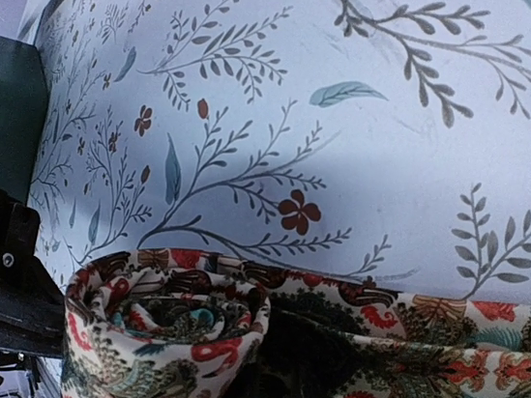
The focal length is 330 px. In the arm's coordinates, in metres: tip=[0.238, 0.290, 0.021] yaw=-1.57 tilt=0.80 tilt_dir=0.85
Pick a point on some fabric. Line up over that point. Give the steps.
Fabric: pixel (166, 324)
Where the gripper would land: (275, 375)
Offset right in the image ≈ -0.020 m
Offset up in the image ≈ 0.019 m
Image right, in the arm's axes = (cos(yaw), sin(yaw)) = (cos(-1.57), sin(-1.57)) = (0.001, -1.000)
Image up, in the arm's axes = (-sin(yaw), cos(yaw)) = (1.000, 0.001)
Move = offset right * image right + offset up * image up = -0.020 * (0.001, -1.000) + 0.019 * (1.000, 0.001) = (0.019, 0.020) m
Goal = tip + move = (0.238, 0.290) + (0.019, 0.020) = (0.257, 0.310) m
Distance to move = sqrt(0.019^2 + 0.020^2) = 0.028 m
Lined up before moving (within 0.02 m)? 0.028 >= 0.02, so no
